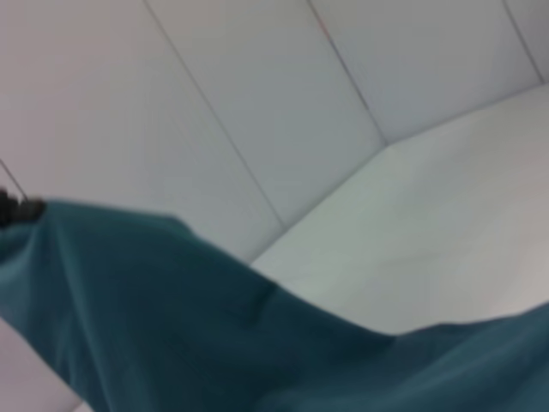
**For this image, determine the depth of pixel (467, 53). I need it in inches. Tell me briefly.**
It's about 41.6 in away.

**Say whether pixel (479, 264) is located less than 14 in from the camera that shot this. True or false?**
false

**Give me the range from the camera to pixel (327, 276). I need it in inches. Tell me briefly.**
I'd estimate 27.2 in.

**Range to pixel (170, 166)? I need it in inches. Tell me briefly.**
The depth is 37.9 in.

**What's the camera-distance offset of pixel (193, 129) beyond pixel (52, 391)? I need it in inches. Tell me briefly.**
8.4 in farther.

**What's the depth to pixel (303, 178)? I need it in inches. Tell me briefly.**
Looks like 44.5 in.

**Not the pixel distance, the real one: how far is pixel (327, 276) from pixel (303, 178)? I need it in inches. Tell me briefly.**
My estimate is 18.4 in.

